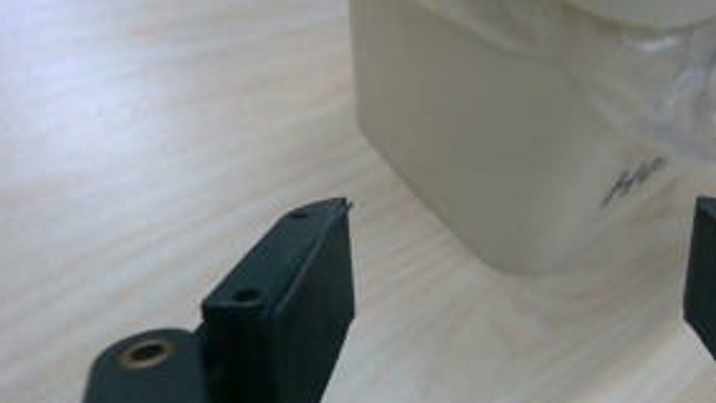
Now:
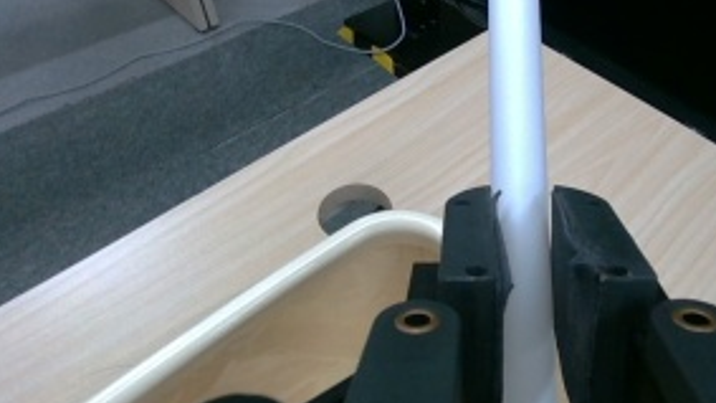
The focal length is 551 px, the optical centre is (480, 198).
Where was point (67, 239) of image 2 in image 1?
hidden
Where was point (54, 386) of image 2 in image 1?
out of view
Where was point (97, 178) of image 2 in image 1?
hidden
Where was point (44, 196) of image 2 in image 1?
hidden
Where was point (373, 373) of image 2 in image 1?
on the gripper
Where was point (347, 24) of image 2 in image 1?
out of view
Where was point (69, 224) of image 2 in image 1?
hidden
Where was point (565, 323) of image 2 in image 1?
on the gripper
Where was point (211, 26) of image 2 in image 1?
out of view
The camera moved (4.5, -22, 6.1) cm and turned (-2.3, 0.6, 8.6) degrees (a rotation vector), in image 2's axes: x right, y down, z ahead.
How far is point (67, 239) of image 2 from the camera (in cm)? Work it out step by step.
Match in image 1: hidden, so can't triangulate
Depth by eye: about 106.6 cm
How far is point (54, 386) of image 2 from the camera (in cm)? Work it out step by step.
Match in image 1: out of view, so can't triangulate
Depth by eye: about 28.4 cm
